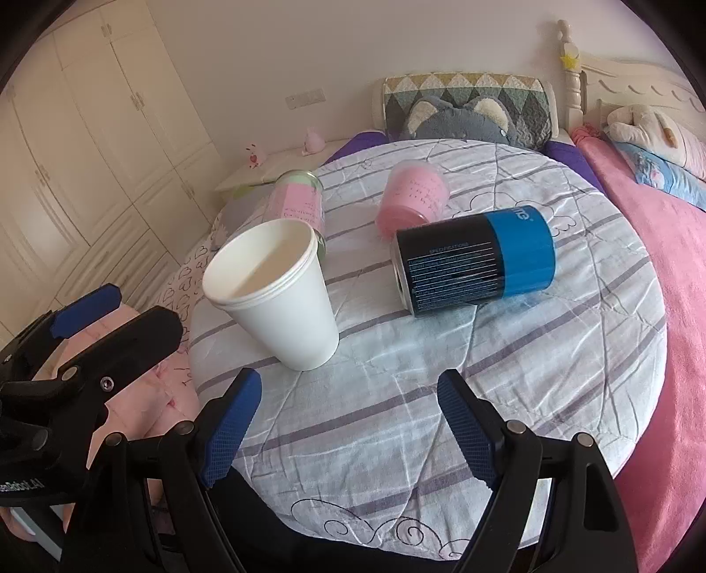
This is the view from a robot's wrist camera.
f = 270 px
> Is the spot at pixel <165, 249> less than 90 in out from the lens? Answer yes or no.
Yes.
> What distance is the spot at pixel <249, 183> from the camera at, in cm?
130.1 cm.
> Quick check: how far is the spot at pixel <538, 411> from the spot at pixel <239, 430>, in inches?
6.2 in.
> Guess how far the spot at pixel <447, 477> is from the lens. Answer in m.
0.121 m.
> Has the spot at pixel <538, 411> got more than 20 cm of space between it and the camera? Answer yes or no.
No.
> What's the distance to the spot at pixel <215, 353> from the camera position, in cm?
23.3 cm.
